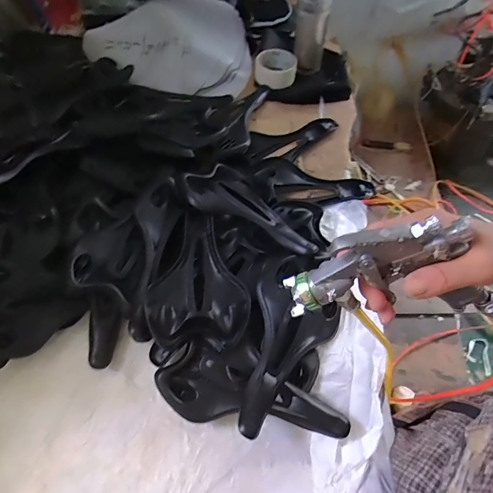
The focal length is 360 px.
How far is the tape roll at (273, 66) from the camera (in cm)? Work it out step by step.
Endpoints: (253, 69), (297, 69)
Actual size ≈ 9.9 cm
Size in the image = 297 − 253 = 44 px
Depth = focal length × actual size ÷ size in the image = 360 × 9.9 ÷ 44 = 81.0 cm
